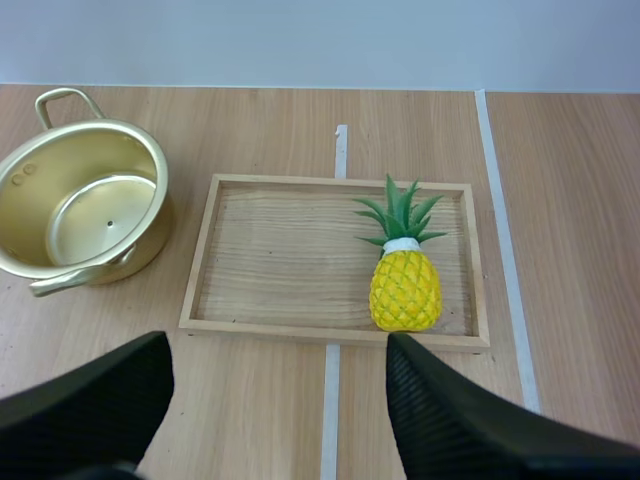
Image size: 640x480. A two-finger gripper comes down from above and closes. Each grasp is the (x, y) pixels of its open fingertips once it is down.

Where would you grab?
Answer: [[356, 267], [448, 270]]

